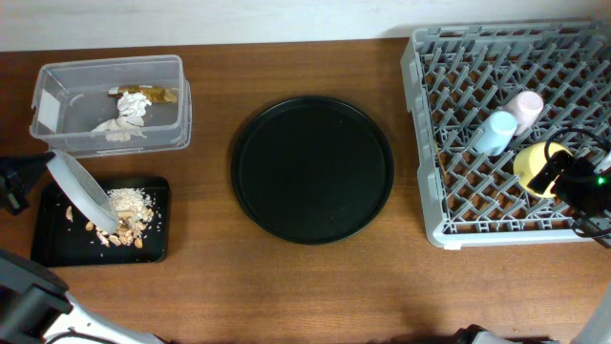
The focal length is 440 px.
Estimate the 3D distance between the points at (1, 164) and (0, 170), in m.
0.01
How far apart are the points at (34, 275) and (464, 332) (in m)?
0.62
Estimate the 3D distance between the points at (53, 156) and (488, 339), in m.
0.74
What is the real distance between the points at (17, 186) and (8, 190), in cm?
1.4
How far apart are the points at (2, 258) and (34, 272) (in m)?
0.04
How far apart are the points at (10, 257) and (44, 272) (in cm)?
5.2
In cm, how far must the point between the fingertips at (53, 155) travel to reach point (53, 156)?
1.0
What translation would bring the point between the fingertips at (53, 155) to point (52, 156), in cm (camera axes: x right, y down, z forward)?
0.3, 0.2, -1.1
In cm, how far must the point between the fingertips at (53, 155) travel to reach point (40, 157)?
2.0
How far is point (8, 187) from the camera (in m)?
0.66
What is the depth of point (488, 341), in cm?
64.0
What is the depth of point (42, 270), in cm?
52.9
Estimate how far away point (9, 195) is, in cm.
66.1
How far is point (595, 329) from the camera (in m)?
0.41
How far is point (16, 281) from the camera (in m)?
0.48
